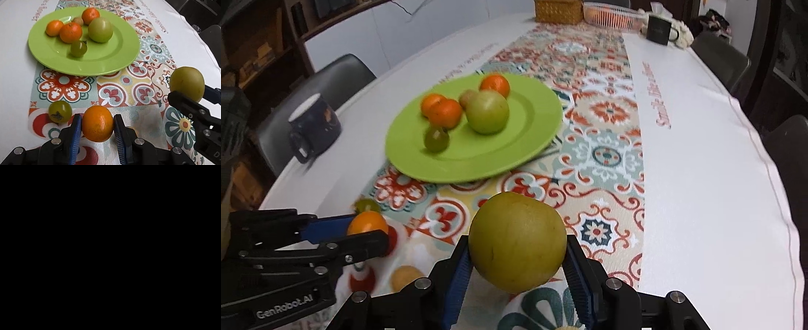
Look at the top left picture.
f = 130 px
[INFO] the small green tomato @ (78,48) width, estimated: 2.7 centimetres
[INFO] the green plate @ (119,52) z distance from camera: 22.0 centimetres
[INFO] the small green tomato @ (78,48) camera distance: 19.1 centimetres
